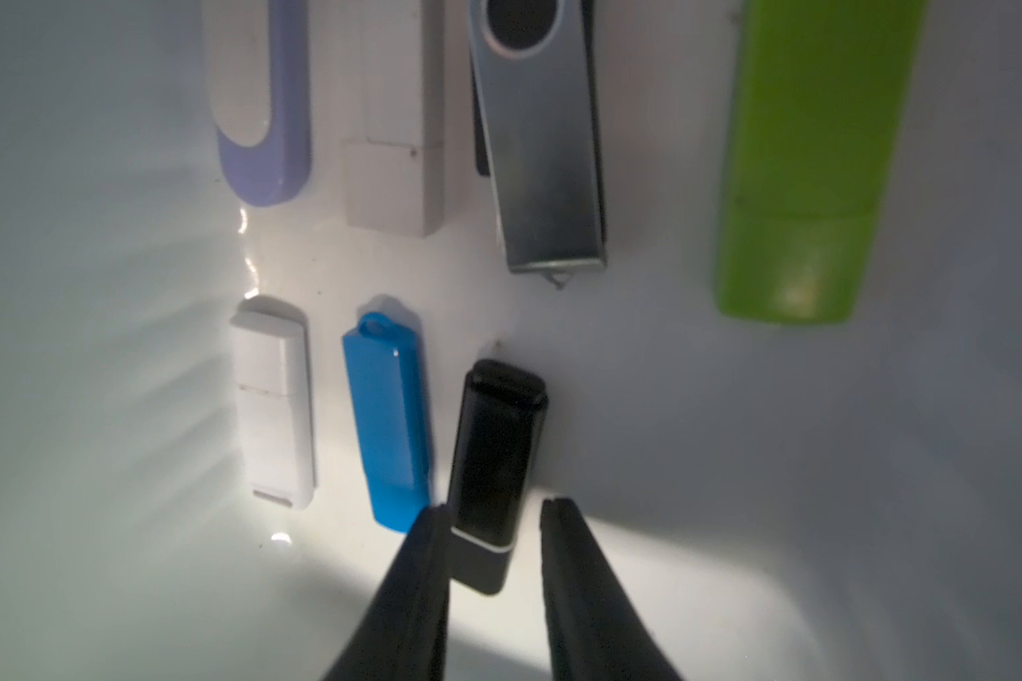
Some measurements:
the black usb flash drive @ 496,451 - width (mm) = 16
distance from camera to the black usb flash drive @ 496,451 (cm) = 9.2
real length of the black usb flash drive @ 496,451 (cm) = 5.3
